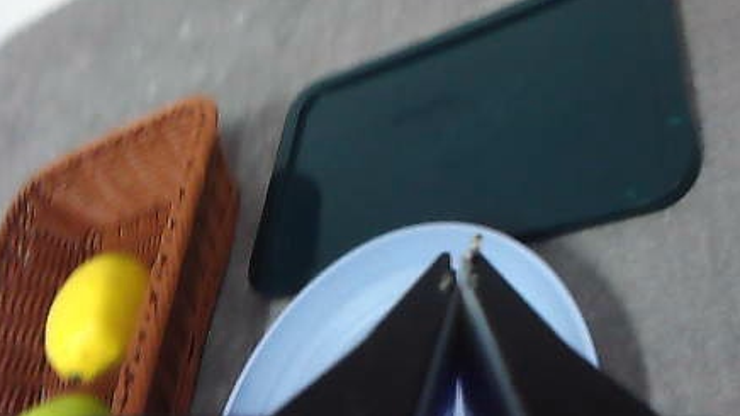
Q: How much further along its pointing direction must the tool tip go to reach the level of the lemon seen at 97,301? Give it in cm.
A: 25.8
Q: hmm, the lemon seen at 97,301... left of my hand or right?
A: left
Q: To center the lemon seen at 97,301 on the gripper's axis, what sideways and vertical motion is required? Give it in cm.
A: left 20.1, then down 17.3
